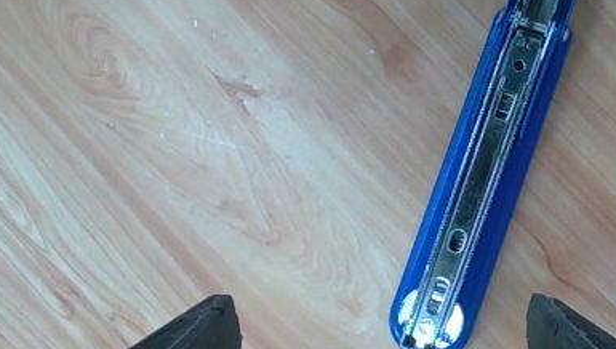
more distant of point column 69, row 152 / the stapler at column 479, row 194: Point column 69, row 152
depth to point column 615, row 144: 27.0 cm
depth at point column 464, row 87: 28.7 cm
lens-to-point column 580, row 154 distance: 27.5 cm
point column 592, row 63 depth from viewpoint: 27.0 cm
point column 552, row 50 distance from viewpoint: 25.1 cm
